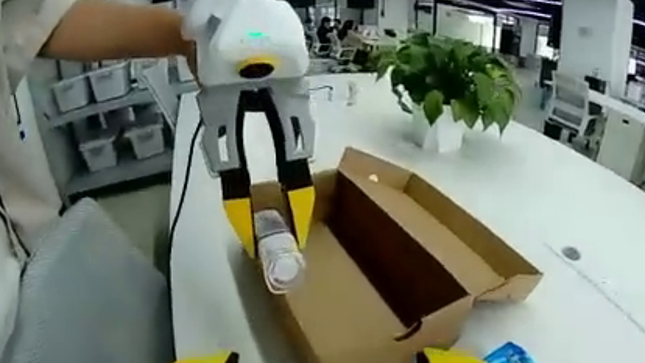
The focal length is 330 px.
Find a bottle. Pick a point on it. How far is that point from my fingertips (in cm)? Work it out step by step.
Where the fingertips would meet: at (354, 344), depth ≈ 12.8 cm
Bottle: at (282, 262), depth ≈ 20.8 cm
Forward = object depth − fingertip depth = 20.8 − 12.8 = 8.0 cm
Right of the fingertips ≈ -4.0 cm
Down from the fingertips ≈ -2.2 cm
Distance = √(forward² + right² + down²) = √(8.0² + (-4.0)² + (-2.2)²) = 9.2 cm
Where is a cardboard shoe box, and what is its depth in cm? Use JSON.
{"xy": [399, 262], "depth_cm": 37.5}
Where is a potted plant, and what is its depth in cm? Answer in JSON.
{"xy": [458, 84], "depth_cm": 65.5}
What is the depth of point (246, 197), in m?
0.233
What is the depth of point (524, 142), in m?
0.897
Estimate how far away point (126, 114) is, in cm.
253.0
